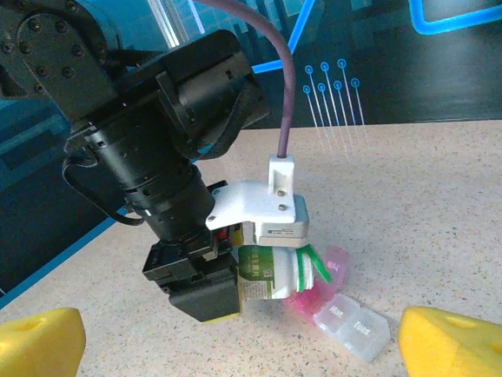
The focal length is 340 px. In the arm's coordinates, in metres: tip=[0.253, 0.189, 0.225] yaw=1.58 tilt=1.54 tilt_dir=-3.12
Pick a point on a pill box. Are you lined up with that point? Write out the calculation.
Pill box: at (346, 321)
Where the gripper would land, going straight down: below the picture
Gap right in the picture ~ 0.030 m
Gap up in the picture ~ 0.149 m
Picture right, in the arm's axes = (cos(yaw), sin(yaw)) = (cos(1.58), sin(1.58)) = (-0.009, 1.000)
Picture up, in the arm's axes = (-sin(yaw), cos(yaw)) = (-1.000, -0.009)
Move = gap right * picture right + gap up * picture up = 0.030 * (-0.009, 1.000) + 0.149 * (-1.000, -0.009) = (-0.149, 0.029) m
New position = tip + move = (0.253, 0.189) + (-0.149, 0.029) = (0.104, 0.218) m
Length of the move = sqrt((-0.149)**2 + 0.029**2) = 0.152 m
Lined up (within 0.02 m)? 0.152 >= 0.02, so no
